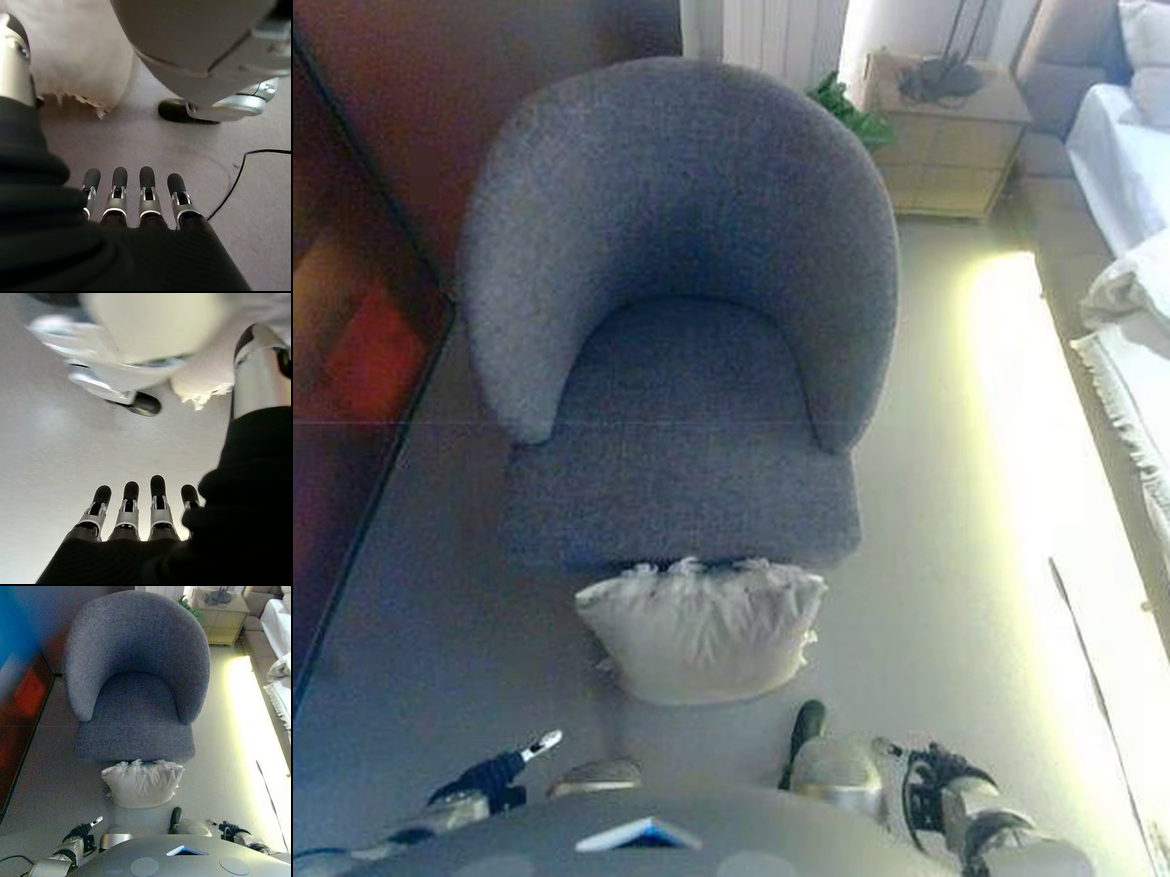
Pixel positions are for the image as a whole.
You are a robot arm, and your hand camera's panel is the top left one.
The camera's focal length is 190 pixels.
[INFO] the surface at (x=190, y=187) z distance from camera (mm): 603
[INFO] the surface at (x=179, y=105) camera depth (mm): 552
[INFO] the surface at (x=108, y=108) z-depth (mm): 575
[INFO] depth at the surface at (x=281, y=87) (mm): 546
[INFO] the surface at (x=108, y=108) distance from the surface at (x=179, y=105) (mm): 213
